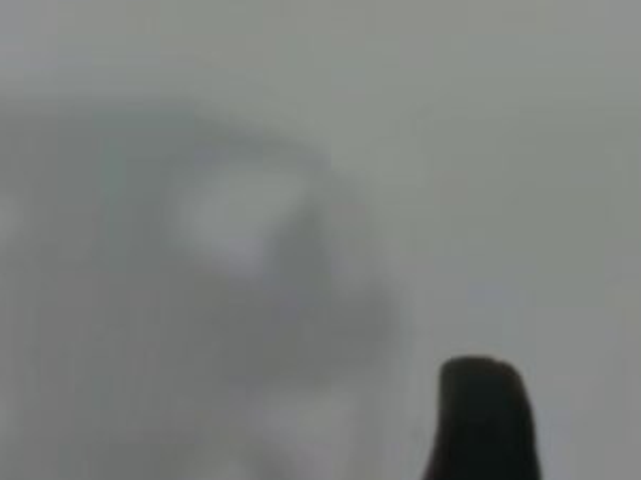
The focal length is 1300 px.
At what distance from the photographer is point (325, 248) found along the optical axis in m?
0.48

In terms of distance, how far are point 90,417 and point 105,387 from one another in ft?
0.04

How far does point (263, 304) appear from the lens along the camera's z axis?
1.559ft

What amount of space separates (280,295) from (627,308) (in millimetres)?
129

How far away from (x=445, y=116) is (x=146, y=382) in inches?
5.71

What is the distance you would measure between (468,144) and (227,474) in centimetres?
14.8

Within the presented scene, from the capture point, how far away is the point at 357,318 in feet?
1.57

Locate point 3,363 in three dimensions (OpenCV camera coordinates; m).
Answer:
(-0.111, 0.043, 0.467)

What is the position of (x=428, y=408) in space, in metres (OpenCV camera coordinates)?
(0.040, 0.062, 0.483)

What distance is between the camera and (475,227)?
482 millimetres

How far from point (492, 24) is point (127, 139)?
14.0 cm

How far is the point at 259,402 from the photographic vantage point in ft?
1.56

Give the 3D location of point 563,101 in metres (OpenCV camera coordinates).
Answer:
(0.090, -0.052, 0.483)

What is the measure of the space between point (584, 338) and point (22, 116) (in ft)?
0.72

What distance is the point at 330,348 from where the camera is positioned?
0.48 metres

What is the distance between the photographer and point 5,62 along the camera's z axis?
462mm

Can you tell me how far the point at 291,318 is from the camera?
1.563ft

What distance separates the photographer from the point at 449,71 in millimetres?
478
